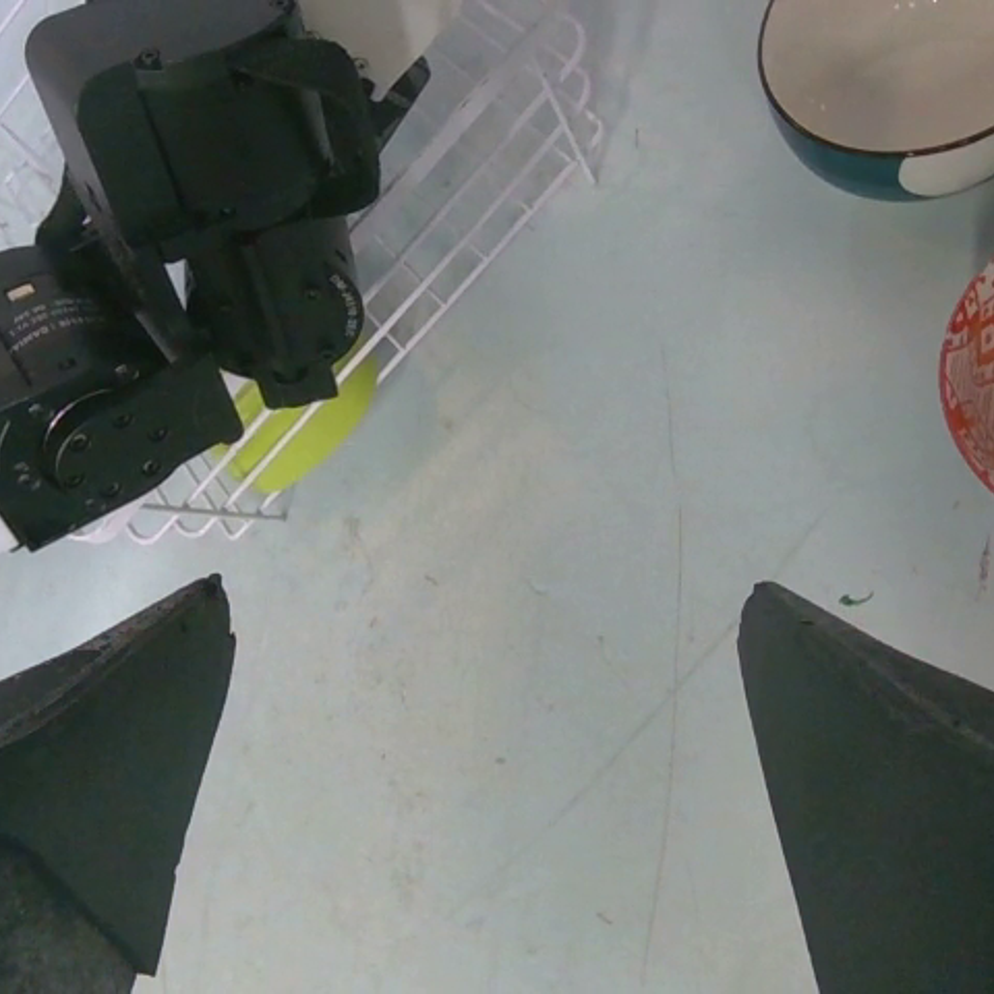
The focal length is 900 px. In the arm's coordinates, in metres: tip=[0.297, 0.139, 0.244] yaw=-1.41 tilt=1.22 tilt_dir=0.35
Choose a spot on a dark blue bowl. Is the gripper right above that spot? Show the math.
Dark blue bowl: at (901, 164)
Going straight down, the gripper lands at: (760, 685)
Error right in the image ≈ 0.076 m
Error up in the image ≈ 0.172 m
Image right, in the arm's axes = (cos(yaw), sin(yaw)) = (cos(-1.41), sin(-1.41)) = (0.160, -0.987)
Image up, in the arm's axes = (-sin(yaw), cos(yaw)) = (0.987, 0.160)
Move = error right · image right + error up · image up = 0.076 · (0.160, -0.987) + 0.172 · (0.987, 0.160) = (0.182, -0.047) m
Target = tip + move = (0.297, 0.139) + (0.182, -0.047) = (0.479, 0.092) m
Distance to move = √(0.182² + (-0.047)²) = 0.188 m
Lined up (within 0.02 m)? 0.188 ≥ 0.02, so no
